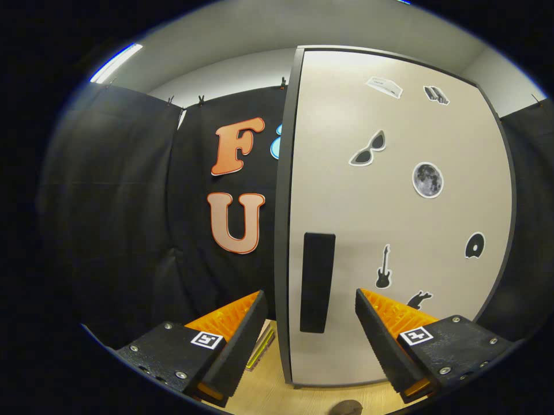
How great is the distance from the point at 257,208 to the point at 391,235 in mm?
649

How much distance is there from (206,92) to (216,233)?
3.220 ft

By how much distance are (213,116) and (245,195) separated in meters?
0.561

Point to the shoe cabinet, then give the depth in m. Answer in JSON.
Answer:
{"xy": [395, 219], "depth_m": 0.168}

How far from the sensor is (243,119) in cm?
81.3

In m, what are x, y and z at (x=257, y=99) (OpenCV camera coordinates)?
(-0.121, -0.614, 0.795)

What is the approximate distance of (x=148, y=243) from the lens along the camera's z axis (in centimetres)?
77.6

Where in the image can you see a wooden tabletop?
(303,397)

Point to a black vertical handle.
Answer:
(317, 282)

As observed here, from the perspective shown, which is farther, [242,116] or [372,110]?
[242,116]

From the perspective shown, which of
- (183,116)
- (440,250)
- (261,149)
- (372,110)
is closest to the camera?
(440,250)

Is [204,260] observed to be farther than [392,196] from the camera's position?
Yes

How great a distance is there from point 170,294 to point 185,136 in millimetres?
975

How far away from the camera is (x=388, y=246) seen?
0.170 m

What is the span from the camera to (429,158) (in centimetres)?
15.3

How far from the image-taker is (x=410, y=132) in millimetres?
159

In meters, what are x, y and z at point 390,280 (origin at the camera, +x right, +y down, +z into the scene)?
(0.123, 0.095, 0.168)

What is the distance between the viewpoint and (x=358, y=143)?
0.593 ft

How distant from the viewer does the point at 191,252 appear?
0.891 m

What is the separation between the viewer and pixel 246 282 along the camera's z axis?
32.32 inches
